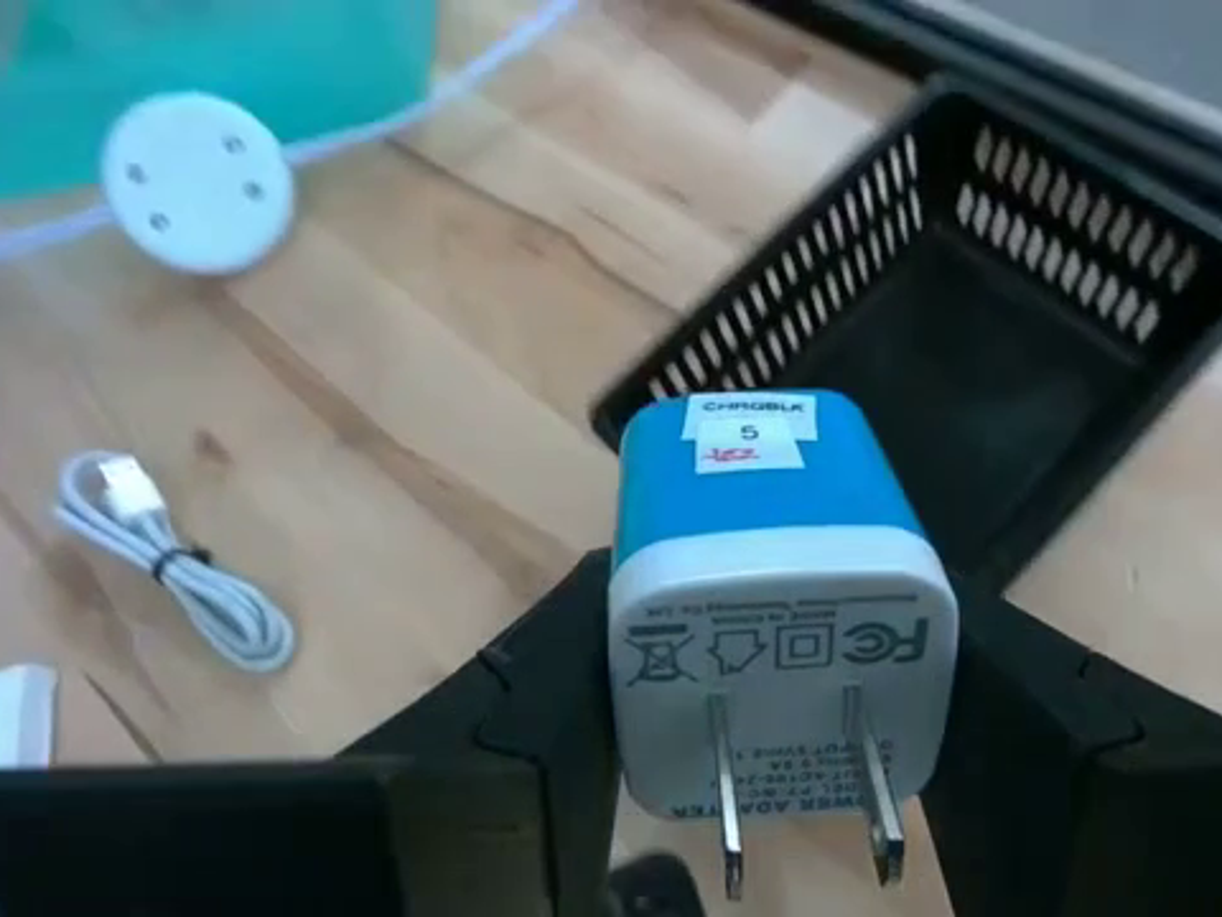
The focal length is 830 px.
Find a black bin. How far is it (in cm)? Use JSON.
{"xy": [996, 289], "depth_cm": 27.8}
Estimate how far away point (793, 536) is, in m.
0.077
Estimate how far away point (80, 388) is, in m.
0.336
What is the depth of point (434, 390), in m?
0.306
